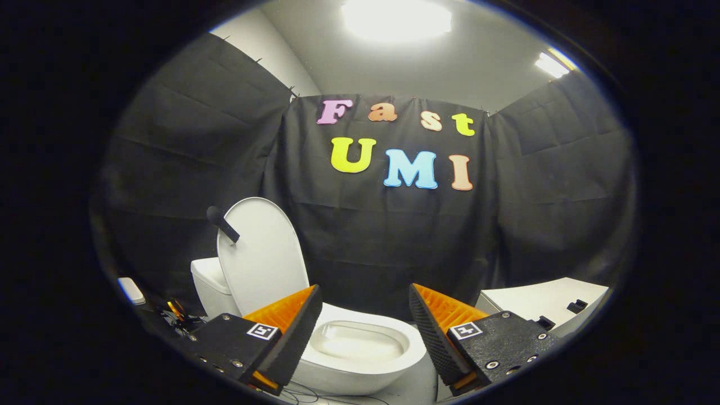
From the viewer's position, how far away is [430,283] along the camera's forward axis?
1.175 meters

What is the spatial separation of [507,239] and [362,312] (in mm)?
1189

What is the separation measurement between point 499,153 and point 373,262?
1.346 meters

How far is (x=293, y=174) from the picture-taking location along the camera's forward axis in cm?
124.4

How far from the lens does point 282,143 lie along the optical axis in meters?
1.261

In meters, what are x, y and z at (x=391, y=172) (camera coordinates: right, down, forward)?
(0.169, -0.295, 1.231)

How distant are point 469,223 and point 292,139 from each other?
1514 mm

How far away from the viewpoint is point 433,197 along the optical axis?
120.7 cm

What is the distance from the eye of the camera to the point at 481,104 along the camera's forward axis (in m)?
1.746

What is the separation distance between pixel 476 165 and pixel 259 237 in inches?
56.78

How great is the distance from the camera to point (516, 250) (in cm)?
88.5

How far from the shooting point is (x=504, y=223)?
100.6 cm

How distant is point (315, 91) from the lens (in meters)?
2.009

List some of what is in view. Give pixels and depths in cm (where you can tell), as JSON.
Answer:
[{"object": "white counter", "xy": [540, 301]}, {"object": "short dark handle", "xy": [223, 223], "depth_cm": 31.7}, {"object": "black cloth wall", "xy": [360, 247], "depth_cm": 120.1}, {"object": "small pale block", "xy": [131, 290]}, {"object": "cistern", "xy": [207, 284]}, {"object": "toilet lid", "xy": [261, 253], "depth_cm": 44.4}]

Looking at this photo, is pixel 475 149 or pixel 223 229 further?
pixel 475 149

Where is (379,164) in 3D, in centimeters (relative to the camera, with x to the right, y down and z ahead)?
(9.0, -36.3, 124.5)

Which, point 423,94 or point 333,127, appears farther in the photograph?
point 423,94
